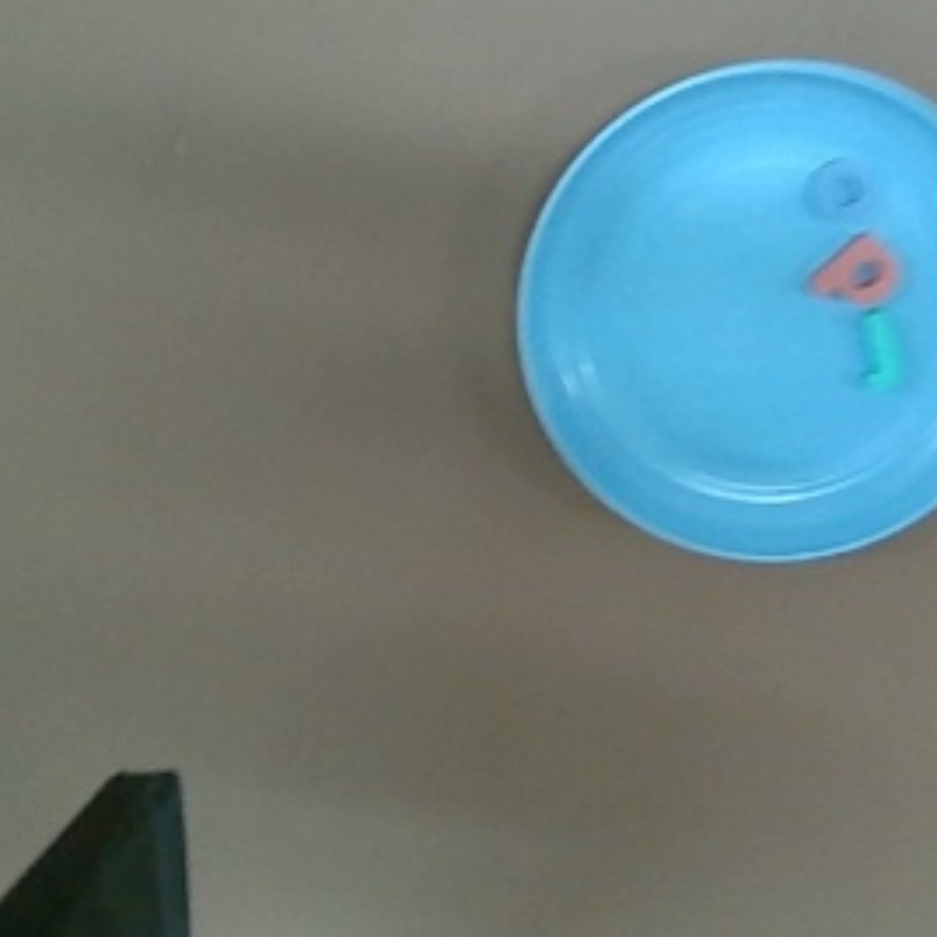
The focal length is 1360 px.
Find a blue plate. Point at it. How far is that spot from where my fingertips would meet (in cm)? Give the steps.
Where the fingertips would meet: pixel (590, 800), depth ≈ 16.4 cm
Blue plate: pixel (784, 288), depth ≈ 53.3 cm
Forward = object depth - fingertip depth = 53.3 - 16.4 = 36.9 cm
Right of the fingertips ≈ 5.3 cm
Down from the fingertips ≈ -6.2 cm
Total distance = sqrt(forward^2 + right^2 + down^2) = sqrt(36.9^2 + 5.3^2 + (-6.2)^2) = 37.8 cm
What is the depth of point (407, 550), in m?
0.562
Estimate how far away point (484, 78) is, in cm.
51.7
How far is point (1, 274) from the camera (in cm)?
53.0
